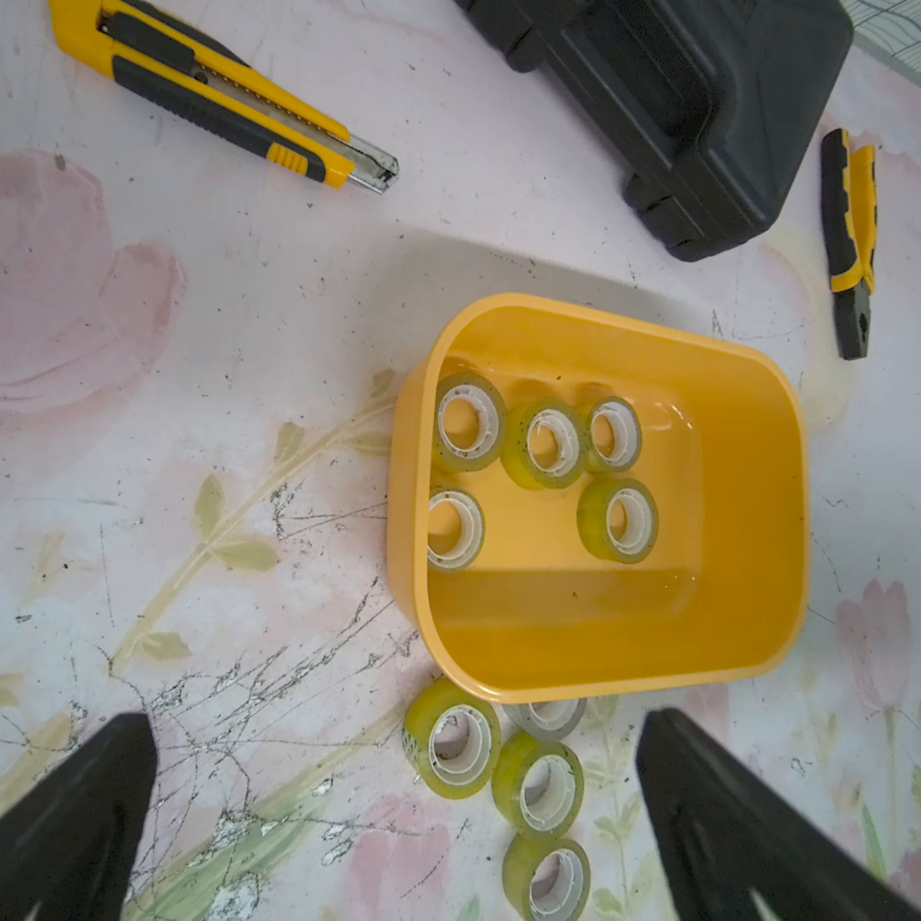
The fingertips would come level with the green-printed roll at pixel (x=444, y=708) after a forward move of 110 millimeters.
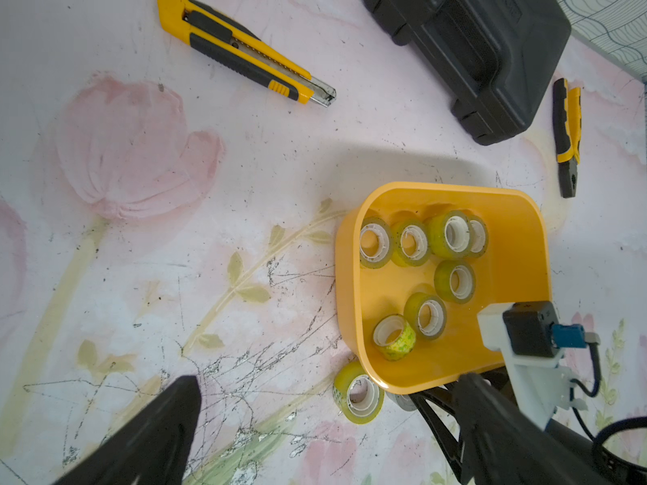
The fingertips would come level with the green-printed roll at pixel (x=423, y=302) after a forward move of 170 millimeters.
